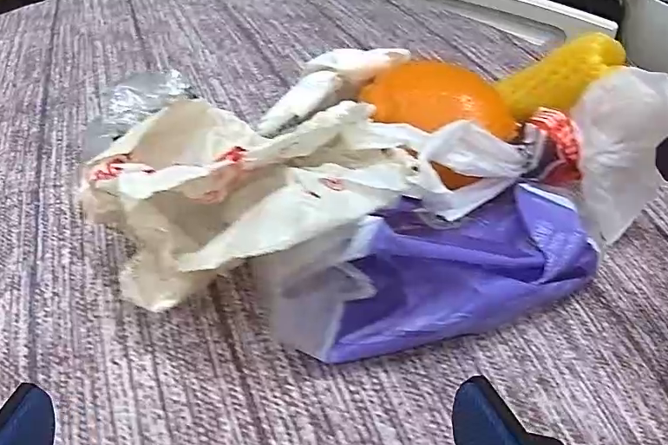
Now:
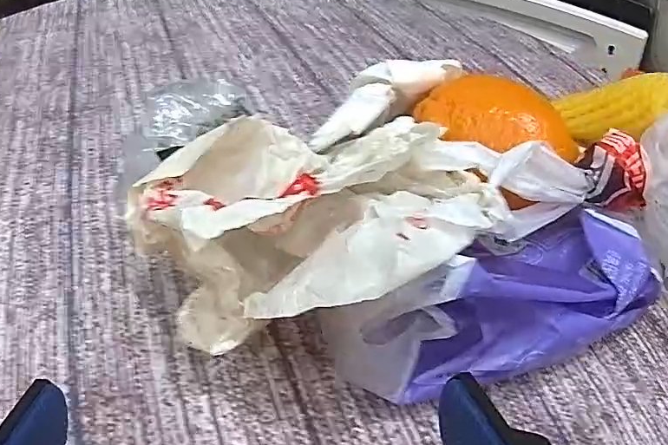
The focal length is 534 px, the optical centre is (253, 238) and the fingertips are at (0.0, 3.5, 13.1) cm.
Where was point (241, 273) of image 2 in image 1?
[176, 234]
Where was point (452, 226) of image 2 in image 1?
[367, 189]
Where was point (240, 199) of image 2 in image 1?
[171, 165]
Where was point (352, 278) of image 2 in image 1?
[266, 232]
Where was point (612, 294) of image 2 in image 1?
[540, 260]
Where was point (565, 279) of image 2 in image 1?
[493, 246]
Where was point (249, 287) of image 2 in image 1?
[185, 248]
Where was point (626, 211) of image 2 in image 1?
[564, 184]
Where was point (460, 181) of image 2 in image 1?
[391, 157]
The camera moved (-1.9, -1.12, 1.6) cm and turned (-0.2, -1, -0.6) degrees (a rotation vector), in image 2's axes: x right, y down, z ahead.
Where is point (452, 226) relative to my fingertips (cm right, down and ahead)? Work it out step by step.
Match in image 1: (367, 189)
Lens distortion: too large to triangulate
Depth ≈ 14.0 cm
Right of the camera ≈ 5.5 cm
Down from the camera ≈ -0.3 cm
Offset = (right, down, depth) - fingertips = (5.5, -0.3, 14.0) - (0.0, 3.5, 13.1) = (5.5, -3.8, 0.9) cm
Would closing now pinch that exact spot? no
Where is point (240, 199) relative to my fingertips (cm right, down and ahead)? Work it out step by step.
Match in image 1: (171, 165)
Lens distortion: small
With the camera's turn undone = (171, 165) rotated by (0.2, 1, 0.6) degrees = (181, 162)
Parallax in x = 181 - 240 = -59 px
Pixels from centre = 181 - 253 = -72 px
Depth = (focal length × move right - pixels from centre × move ahead) / parallax = (534 × (-1.9) - (-72) × 1.6) / (-59) = (-1014.6 - (-115.2)) / (-59) = -899.4 / (-59) = 15.2 cm
Right of the camera = (x - centre x) × depth / focal length = (240 - 253) × 15.2 / 534 = -0.4 cm
Down from the camera = (y - centre y) × depth / focal length = (199 - 238) × 15.2 / 534 = -1.1 cm
Offset = (right, down, depth) - fingertips = (-0.4, -1.1, 15.2) - (0.0, 3.5, 13.1) = (-0.4, -4.6, 2.1) cm
Would closing now pinch that exact spot? no
